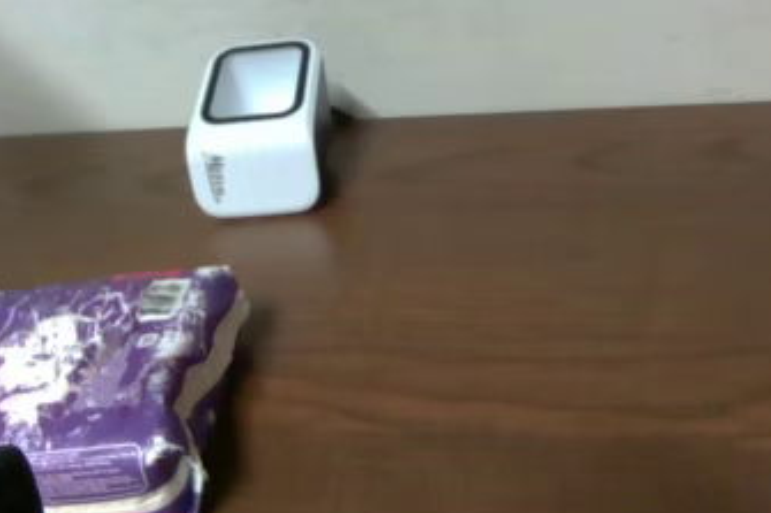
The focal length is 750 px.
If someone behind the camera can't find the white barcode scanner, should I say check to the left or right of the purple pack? right
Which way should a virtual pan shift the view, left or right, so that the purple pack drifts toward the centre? left
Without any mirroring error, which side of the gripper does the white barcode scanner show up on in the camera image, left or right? left
